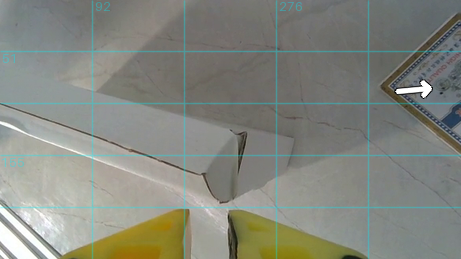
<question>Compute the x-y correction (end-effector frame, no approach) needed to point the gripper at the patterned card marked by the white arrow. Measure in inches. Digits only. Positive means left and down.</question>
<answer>-5.2, -0.1</answer>
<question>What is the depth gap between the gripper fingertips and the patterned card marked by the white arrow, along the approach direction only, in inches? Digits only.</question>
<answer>4.0</answer>
